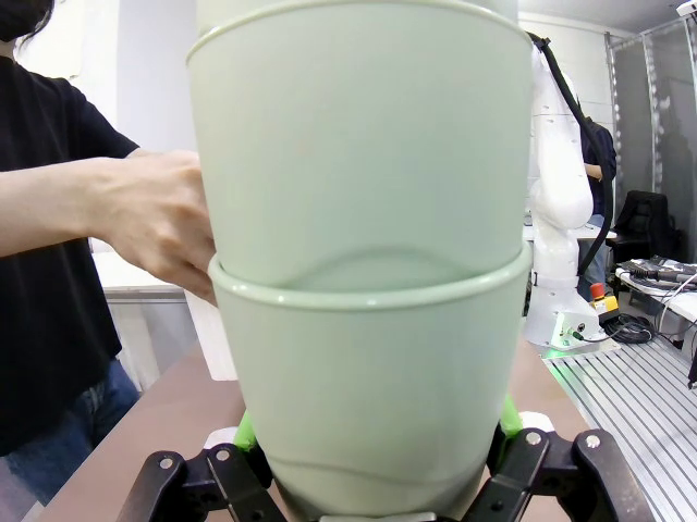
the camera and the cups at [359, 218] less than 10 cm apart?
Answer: yes
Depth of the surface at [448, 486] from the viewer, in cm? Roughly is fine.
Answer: 9 cm
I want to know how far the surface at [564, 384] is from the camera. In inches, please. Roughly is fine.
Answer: 28 in
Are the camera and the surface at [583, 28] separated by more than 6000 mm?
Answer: no
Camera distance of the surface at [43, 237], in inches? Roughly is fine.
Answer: 10 in
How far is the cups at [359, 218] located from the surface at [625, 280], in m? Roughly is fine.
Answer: 1.25 m
